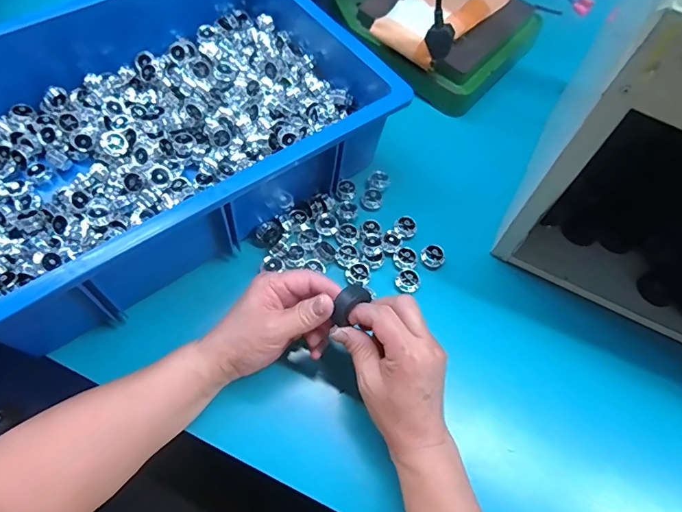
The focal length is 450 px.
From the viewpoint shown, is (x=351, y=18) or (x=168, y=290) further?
(x=351, y=18)

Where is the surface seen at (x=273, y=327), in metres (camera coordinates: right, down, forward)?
(-0.054, 0.057, 0.348)

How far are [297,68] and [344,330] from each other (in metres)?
0.340

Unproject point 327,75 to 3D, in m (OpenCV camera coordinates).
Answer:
(-0.017, -0.214, 0.538)

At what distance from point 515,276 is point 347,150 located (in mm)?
236

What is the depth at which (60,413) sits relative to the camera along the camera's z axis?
1.080 ft

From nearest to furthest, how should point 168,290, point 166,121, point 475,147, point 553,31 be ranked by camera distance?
point 168,290, point 166,121, point 475,147, point 553,31

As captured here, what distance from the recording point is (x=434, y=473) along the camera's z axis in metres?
0.327

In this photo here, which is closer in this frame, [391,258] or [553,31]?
[391,258]

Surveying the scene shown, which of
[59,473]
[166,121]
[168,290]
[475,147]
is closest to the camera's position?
[59,473]

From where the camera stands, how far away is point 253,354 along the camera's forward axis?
356 mm

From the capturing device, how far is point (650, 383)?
0.459 m

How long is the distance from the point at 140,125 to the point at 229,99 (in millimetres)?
105

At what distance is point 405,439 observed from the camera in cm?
33.4

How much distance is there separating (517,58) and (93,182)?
59.7cm

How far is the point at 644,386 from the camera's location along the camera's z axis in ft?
1.496

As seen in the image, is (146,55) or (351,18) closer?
(146,55)

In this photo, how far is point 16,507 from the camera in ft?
0.969

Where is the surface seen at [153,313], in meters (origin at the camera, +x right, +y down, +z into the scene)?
(-0.189, 0.058, 0.444)

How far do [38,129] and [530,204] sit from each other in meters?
0.527

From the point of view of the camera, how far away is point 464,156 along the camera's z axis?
595 millimetres

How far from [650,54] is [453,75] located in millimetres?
323

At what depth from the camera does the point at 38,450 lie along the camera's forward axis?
310 mm
